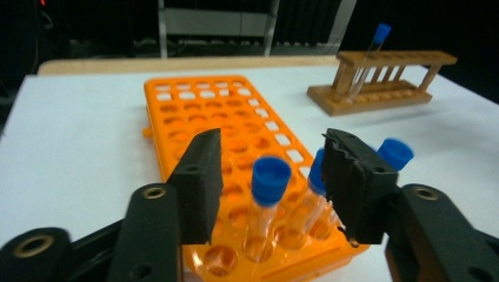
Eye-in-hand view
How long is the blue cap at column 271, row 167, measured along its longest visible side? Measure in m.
The physical length of the blue cap at column 271, row 167 comes to roughly 0.022 m.
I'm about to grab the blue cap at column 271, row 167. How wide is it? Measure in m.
The real width of the blue cap at column 271, row 167 is roughly 0.015 m.
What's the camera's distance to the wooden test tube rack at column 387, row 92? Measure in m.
The estimated depth of the wooden test tube rack at column 387, row 92 from the camera is 0.449 m.
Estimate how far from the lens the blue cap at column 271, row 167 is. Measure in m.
The distance from the camera to the blue cap at column 271, row 167 is 0.111 m.
